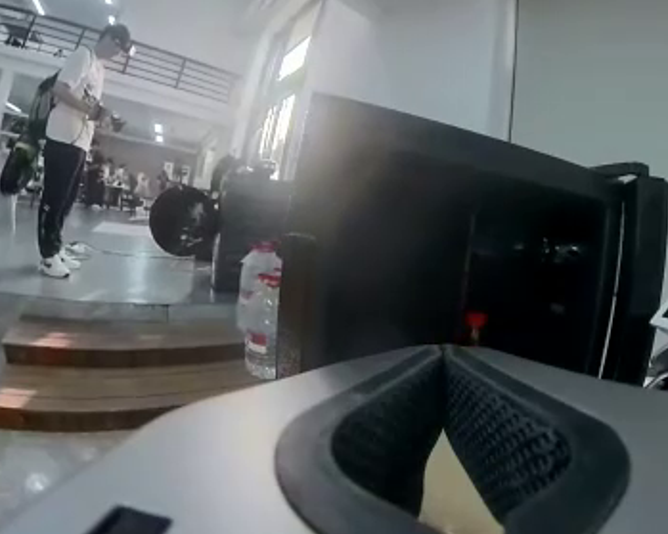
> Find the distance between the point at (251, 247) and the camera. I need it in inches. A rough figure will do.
About 100 inches
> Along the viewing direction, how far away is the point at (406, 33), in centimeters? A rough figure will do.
About 181 centimeters
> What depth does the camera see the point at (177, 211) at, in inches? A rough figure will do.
About 99 inches
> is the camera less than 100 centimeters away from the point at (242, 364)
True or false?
False
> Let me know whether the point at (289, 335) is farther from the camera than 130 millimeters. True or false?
True
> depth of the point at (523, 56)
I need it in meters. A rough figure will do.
About 1.21 meters
